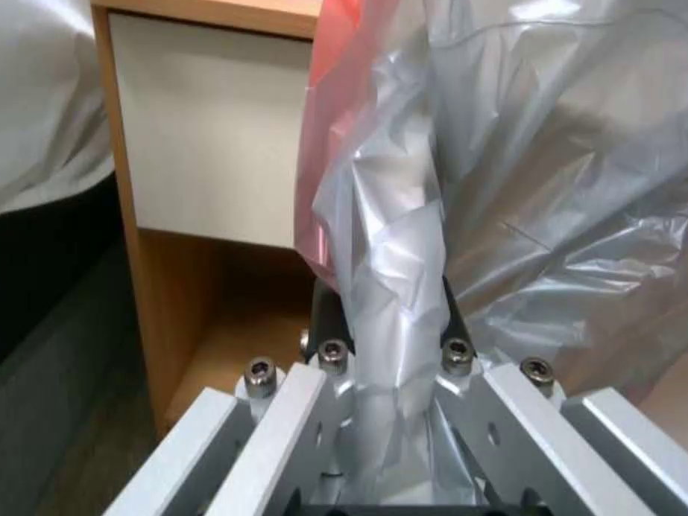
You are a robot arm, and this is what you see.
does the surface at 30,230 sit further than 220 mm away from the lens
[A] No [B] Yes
[B]
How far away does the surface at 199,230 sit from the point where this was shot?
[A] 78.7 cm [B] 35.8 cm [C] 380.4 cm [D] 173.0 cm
[B]
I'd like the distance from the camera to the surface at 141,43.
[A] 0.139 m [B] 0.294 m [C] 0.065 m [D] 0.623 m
[B]
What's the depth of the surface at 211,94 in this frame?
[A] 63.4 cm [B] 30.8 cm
[B]
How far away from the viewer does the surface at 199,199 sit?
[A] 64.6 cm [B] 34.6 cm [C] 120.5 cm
[B]
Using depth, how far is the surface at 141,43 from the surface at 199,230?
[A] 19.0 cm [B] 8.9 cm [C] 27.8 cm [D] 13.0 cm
[D]
